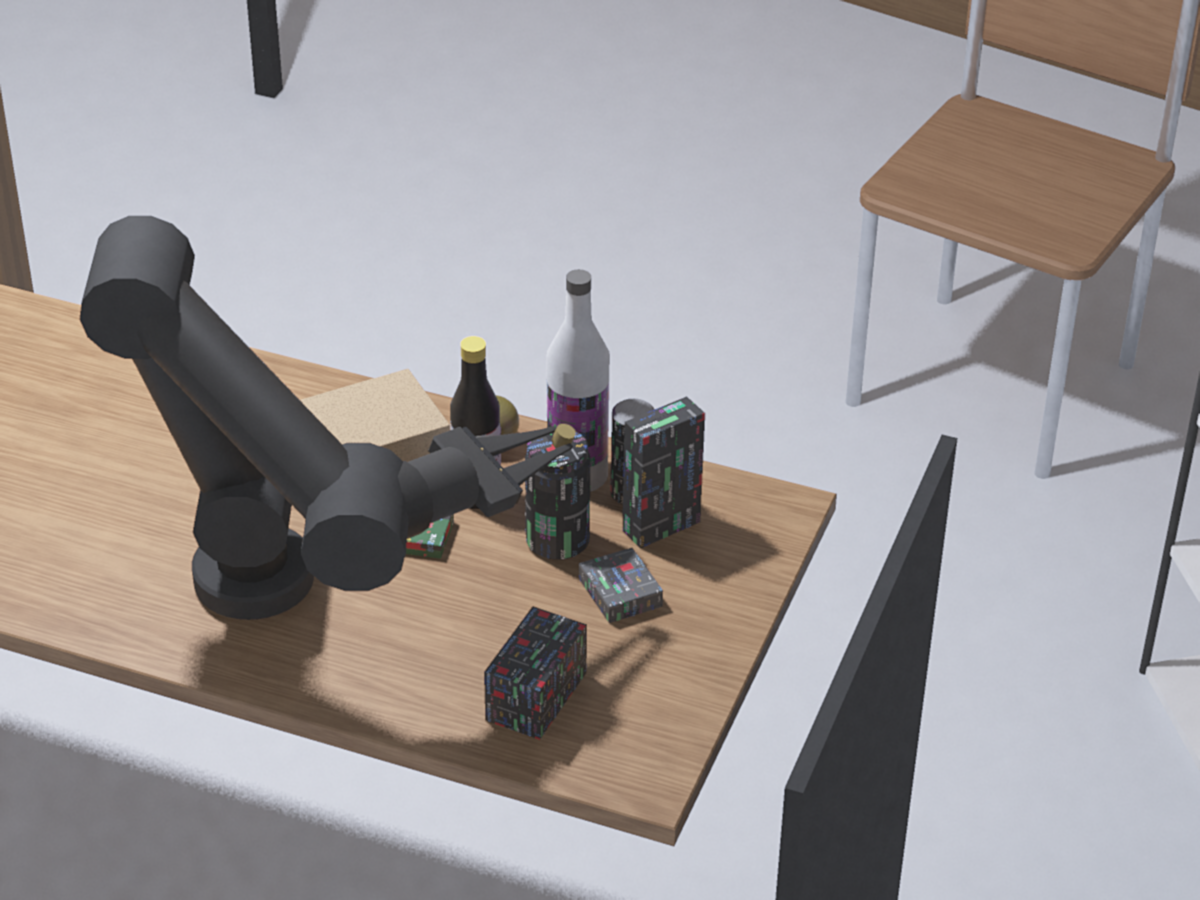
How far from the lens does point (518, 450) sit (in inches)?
125.40

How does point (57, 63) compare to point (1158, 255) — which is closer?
point (1158, 255)

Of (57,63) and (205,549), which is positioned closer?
(205,549)

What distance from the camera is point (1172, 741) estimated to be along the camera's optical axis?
4001 mm

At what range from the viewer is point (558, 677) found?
9.160 ft

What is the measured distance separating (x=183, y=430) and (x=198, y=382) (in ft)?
0.49

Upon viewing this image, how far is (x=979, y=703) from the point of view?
4.06 meters

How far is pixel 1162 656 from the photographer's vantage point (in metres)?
4.15

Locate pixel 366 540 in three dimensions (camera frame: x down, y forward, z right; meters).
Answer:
(0.093, 2.603, -0.240)

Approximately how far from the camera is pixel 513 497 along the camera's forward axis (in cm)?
274.5

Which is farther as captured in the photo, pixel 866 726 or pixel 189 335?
pixel 866 726

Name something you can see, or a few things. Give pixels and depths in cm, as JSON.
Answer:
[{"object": "jar", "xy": [559, 501], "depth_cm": 296.1}, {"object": "box", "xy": [535, 672], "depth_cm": 276.8}]

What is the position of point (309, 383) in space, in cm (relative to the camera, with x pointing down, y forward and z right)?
(-8.6, 328.7, -37.8)

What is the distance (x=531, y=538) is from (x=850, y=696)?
49.0 centimetres

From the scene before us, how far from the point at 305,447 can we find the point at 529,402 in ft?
6.65

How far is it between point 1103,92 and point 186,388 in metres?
3.30

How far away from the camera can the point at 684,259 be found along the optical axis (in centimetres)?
501.0

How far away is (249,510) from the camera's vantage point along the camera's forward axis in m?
2.85
